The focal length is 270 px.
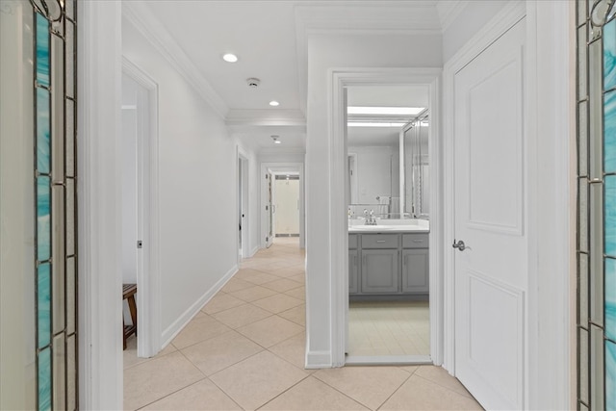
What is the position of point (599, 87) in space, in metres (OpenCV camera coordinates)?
(0.66, -0.27, 0.62)

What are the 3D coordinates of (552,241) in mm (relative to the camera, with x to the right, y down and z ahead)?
(629, 92, 706)

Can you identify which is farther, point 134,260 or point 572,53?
point 134,260

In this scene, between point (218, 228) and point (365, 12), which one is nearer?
point (365, 12)

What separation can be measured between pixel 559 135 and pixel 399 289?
2684 millimetres

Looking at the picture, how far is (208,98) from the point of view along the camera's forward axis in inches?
128

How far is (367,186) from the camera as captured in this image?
4.05m

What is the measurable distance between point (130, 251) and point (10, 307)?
2.65 metres

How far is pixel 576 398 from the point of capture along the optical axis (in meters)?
0.68

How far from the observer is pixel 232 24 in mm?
2037

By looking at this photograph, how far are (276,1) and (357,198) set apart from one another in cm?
274

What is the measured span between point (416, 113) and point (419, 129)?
0.70ft

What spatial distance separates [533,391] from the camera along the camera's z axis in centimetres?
75

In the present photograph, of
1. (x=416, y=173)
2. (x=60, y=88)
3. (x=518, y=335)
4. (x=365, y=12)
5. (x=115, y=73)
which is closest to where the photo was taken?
(x=60, y=88)

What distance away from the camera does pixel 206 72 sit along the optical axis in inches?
110

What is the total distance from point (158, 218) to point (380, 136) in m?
3.03

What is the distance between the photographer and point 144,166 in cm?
211

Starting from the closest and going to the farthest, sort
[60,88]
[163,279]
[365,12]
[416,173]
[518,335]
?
[60,88] < [518,335] < [365,12] < [163,279] < [416,173]

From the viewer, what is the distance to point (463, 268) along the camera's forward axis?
5.55 ft

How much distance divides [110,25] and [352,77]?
5.22 ft

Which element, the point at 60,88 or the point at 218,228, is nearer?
the point at 60,88

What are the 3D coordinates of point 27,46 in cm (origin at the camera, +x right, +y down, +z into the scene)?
(-45, -26, 45)

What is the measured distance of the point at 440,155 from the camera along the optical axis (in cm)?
189
